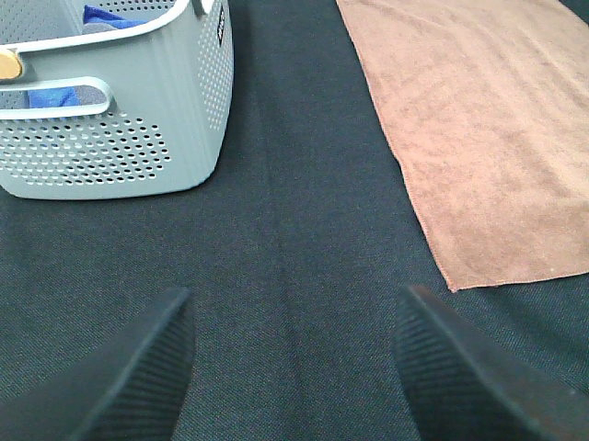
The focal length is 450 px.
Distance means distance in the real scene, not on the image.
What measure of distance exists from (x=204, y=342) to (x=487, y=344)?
0.302 metres

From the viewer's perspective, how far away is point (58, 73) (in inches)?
13.12

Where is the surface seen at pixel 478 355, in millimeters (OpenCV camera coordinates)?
(34, 28, 84)

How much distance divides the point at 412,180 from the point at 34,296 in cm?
36.5

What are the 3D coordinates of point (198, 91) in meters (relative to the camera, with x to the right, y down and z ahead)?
(-0.082, -0.094, 0.393)

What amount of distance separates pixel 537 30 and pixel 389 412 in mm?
556

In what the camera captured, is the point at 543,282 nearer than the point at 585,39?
Yes

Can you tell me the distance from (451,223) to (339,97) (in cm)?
21.0

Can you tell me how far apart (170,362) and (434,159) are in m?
0.426

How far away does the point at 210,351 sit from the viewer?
0.354 metres

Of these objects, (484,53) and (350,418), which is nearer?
(350,418)

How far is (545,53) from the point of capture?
0.589 m

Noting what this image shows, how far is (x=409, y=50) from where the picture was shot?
61.1cm

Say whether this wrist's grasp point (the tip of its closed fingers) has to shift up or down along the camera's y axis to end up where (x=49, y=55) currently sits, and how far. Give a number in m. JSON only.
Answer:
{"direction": "up", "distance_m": 0.133}

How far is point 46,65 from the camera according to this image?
32.8 centimetres

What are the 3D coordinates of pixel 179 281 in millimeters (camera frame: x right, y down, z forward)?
(-98, 71, 395)

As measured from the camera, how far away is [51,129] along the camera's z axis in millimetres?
375

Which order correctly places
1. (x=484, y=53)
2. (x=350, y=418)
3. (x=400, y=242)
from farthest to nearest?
(x=484, y=53)
(x=400, y=242)
(x=350, y=418)

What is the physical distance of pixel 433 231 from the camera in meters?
0.426

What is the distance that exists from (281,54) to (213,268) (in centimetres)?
33.7

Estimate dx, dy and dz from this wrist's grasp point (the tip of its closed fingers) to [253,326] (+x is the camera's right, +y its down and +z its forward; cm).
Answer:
(-3.2, 7.0, 24.5)

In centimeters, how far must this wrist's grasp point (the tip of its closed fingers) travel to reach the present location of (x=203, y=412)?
24.5

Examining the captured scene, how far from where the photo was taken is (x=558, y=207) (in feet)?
1.435

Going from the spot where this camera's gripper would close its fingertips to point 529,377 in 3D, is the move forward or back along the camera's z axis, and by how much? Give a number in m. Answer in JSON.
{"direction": "back", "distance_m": 0.044}

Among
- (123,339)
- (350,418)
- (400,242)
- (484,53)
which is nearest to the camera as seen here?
(123,339)

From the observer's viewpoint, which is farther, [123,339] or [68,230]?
[68,230]

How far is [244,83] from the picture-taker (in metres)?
0.576
